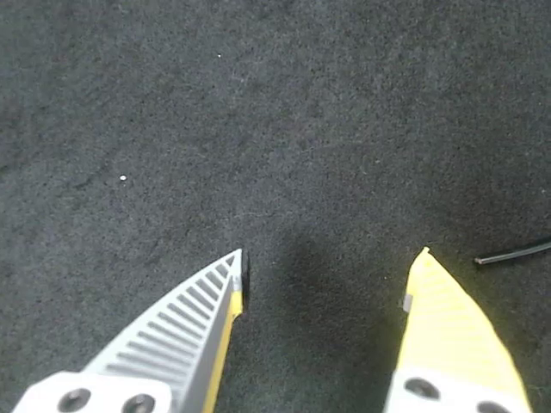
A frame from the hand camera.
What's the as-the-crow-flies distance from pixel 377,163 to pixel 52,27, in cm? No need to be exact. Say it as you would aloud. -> fourteen centimetres
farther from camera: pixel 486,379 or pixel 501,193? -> pixel 501,193
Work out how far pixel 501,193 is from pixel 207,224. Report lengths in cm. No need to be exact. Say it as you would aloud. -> twelve centimetres
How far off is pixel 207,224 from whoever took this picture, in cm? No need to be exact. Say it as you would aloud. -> sixteen centimetres
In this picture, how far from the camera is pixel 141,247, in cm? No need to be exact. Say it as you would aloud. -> sixteen centimetres
